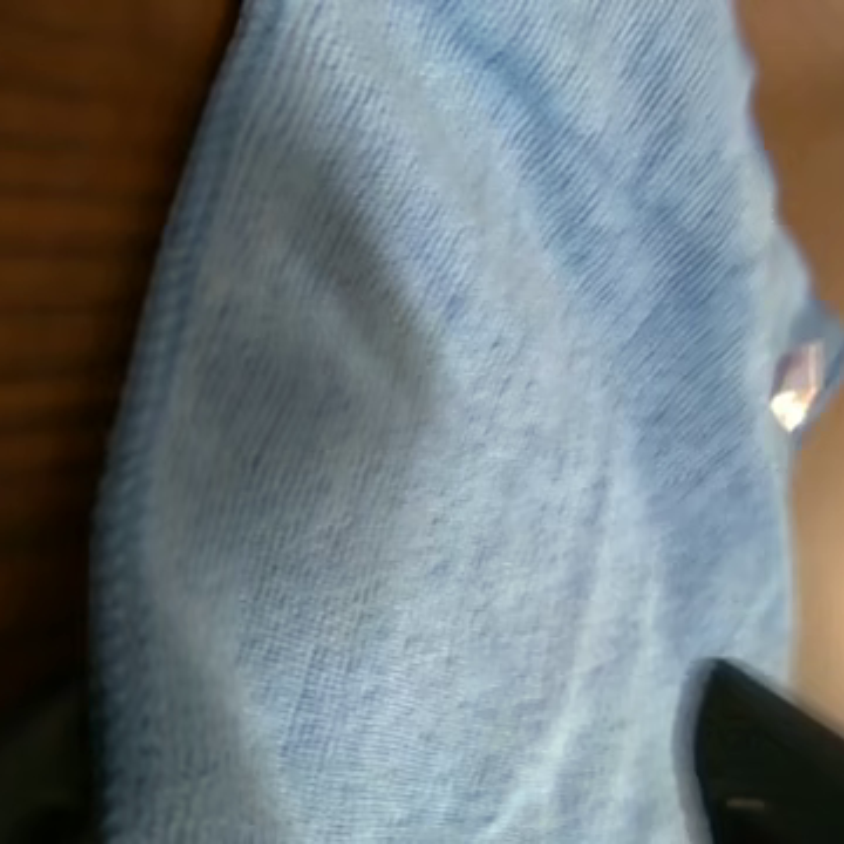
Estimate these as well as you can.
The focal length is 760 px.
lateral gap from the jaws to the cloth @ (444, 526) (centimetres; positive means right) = +1
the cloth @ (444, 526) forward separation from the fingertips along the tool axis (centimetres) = 5
